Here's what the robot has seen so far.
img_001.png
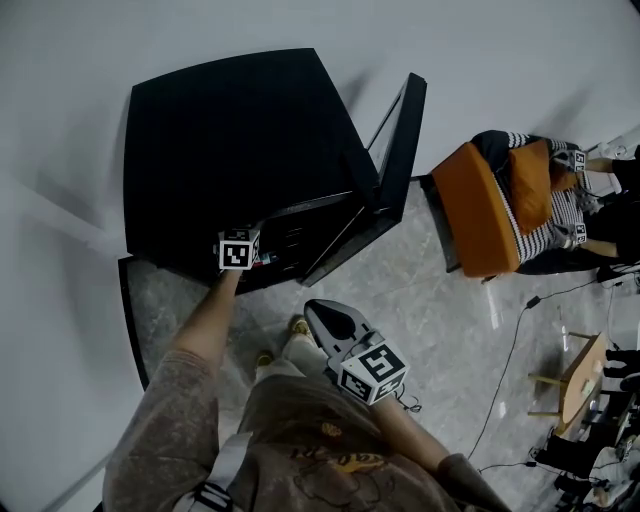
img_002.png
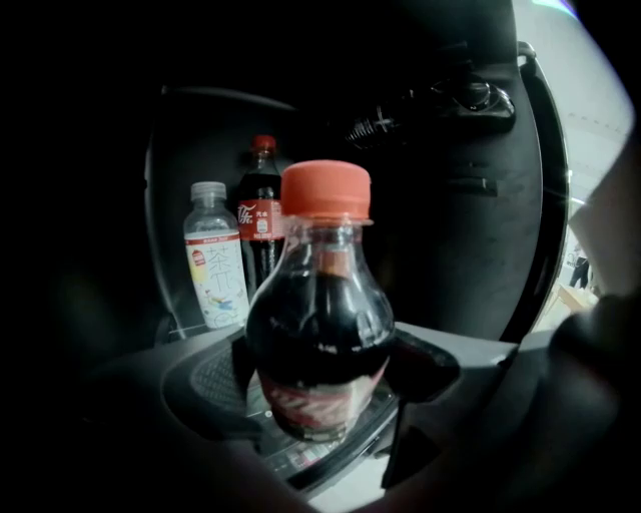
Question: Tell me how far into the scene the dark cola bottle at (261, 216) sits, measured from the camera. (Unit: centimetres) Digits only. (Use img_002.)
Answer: 15.7

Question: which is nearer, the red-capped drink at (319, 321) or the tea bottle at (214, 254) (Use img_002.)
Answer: red-capped drink

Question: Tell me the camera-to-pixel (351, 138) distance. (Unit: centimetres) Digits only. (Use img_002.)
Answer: 17.0

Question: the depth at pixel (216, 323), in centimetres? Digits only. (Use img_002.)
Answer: 15.4

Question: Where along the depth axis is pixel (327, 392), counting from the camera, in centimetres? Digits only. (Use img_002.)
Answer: 7.4

